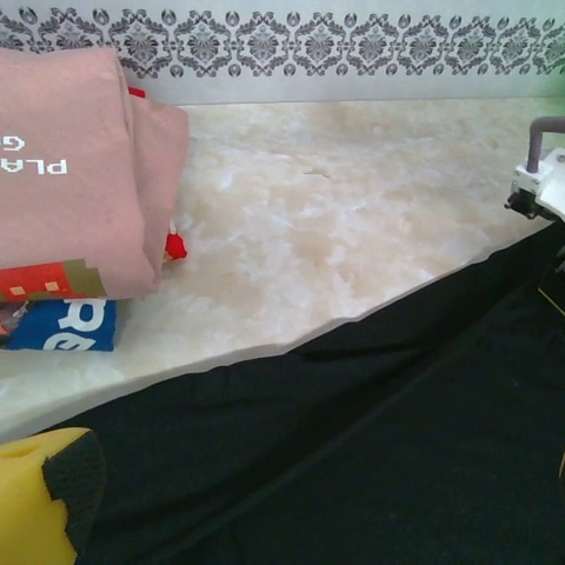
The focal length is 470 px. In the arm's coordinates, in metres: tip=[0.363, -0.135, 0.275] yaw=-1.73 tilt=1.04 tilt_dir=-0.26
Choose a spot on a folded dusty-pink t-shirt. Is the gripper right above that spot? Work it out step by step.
Folded dusty-pink t-shirt: pixel (41, 177)
Going straight down, the gripper lands at: (265, 544)
Offset right in the image ≈ -0.176 m
Offset up in the image ≈ 0.213 m
Image right, in the arm's axes = (cos(yaw), sin(yaw)) = (cos(-1.73), sin(-1.73)) = (-0.159, -0.987)
Image up, in the arm's axes = (-sin(yaw), cos(yaw)) = (0.987, -0.159)
Move = offset right × image right + offset up × image up = -0.176 × (-0.159, -0.987) + 0.213 × (0.987, -0.159) = (0.238, 0.140) m
Target = tip + move = (0.363, -0.135) + (0.238, 0.140) = (0.601, 0.005) m
Length of the move = √(0.238² + 0.140²) = 0.276 m
Lined up (within 0.02 m)? 0.276 ≥ 0.02, so no
